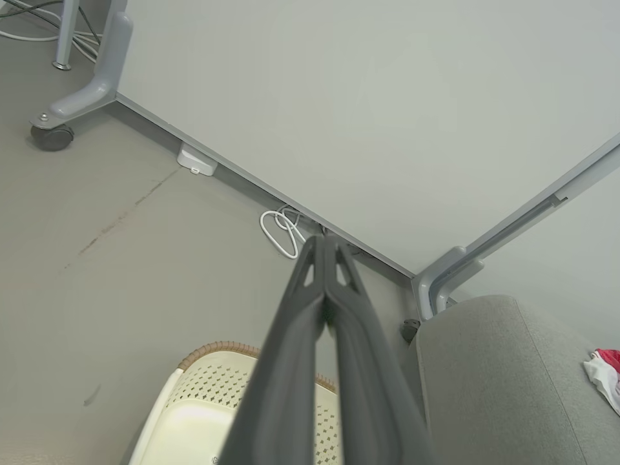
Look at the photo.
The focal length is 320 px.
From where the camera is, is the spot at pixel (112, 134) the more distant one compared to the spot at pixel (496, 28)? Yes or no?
yes

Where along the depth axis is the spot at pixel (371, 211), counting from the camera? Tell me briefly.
Looks like 0.81 m.

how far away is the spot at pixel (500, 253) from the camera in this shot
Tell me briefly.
Looks like 0.84 m.

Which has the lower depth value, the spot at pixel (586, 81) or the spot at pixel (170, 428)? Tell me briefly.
The spot at pixel (170, 428) is the nearer one.

